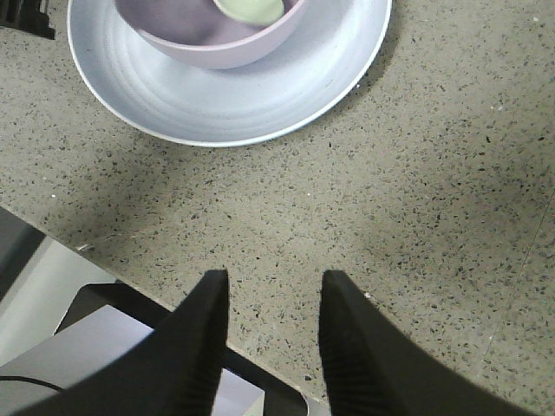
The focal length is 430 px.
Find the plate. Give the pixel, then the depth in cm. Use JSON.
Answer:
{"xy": [261, 96], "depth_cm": 29.2}

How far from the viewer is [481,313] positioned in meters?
0.25

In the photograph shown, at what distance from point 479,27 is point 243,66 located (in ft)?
0.55

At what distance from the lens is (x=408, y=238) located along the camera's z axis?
0.26 metres

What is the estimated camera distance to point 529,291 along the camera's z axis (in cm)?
24.9

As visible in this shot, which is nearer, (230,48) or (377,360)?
(377,360)

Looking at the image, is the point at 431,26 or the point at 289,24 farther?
the point at 431,26

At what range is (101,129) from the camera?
0.30 meters

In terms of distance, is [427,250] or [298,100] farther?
[298,100]

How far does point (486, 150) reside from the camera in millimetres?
276

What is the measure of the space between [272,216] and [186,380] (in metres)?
0.21

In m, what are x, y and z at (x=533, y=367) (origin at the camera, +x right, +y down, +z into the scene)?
(0.139, 0.096, 0.237)

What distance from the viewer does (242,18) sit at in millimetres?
312

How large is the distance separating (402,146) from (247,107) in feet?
0.35

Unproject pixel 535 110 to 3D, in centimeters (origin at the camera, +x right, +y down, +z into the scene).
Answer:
(16.5, -5.4, 28.2)

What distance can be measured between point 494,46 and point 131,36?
25.6 cm

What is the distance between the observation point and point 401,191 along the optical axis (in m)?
0.27

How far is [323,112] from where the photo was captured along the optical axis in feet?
0.85
